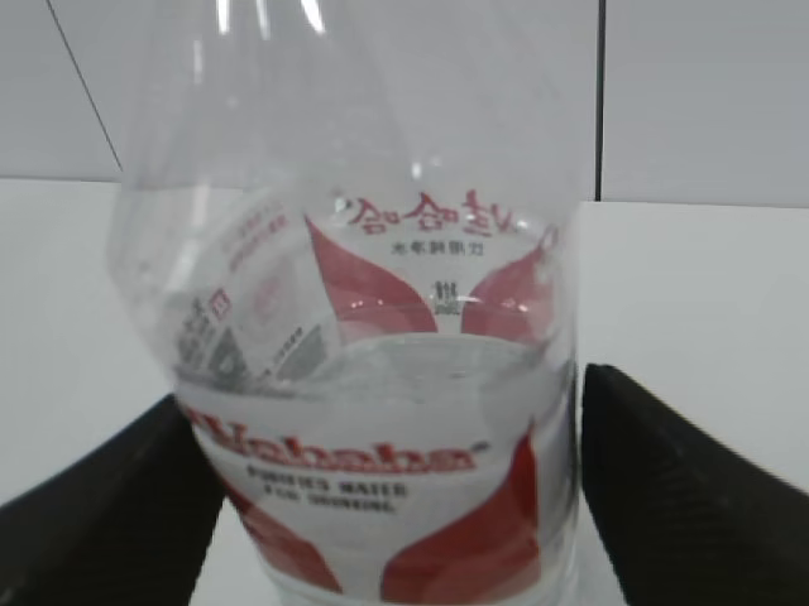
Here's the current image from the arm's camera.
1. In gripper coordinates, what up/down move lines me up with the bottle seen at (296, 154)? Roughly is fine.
Go 3 cm down.
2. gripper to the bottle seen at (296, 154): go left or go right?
Looks like left.
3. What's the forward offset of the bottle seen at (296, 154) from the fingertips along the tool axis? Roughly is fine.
Roughly 35 cm ahead of the tips.
